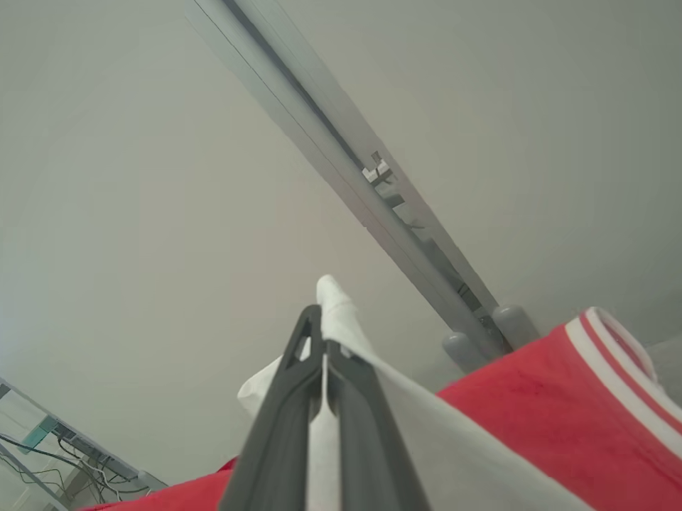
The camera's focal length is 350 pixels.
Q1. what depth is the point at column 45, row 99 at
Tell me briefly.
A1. The camera is separated from the point at column 45, row 99 by 0.405 m.

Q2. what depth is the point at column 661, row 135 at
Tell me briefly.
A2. The camera is separated from the point at column 661, row 135 by 0.314 m.

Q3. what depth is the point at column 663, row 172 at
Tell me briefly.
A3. The camera is separated from the point at column 663, row 172 by 0.328 m.

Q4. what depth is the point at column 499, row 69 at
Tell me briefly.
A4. The camera is separated from the point at column 499, row 69 by 0.318 m.

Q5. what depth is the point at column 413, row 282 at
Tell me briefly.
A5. The camera is separated from the point at column 413, row 282 by 0.445 m.

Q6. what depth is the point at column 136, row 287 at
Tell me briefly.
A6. The camera is separated from the point at column 136, row 287 by 0.533 m.

